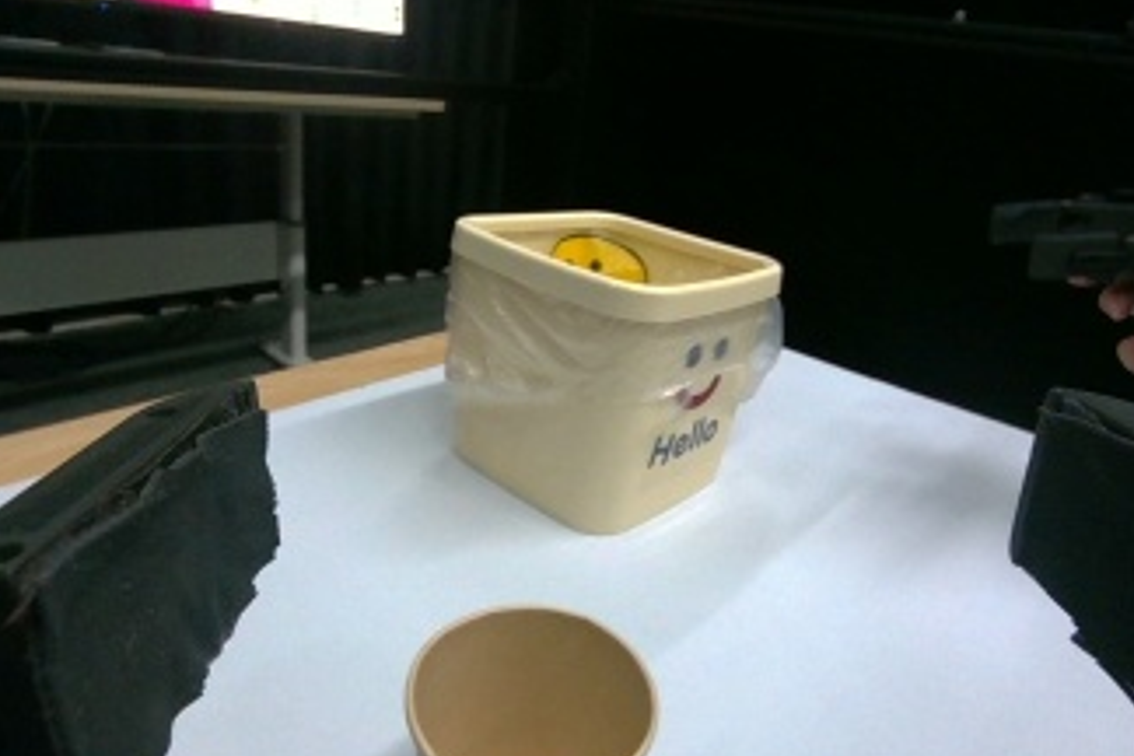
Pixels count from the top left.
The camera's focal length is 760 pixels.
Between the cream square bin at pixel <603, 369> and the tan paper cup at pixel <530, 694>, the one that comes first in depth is the tan paper cup.
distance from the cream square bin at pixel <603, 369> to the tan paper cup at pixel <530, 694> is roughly 180 millimeters
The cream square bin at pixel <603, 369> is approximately 196 millimeters in width.
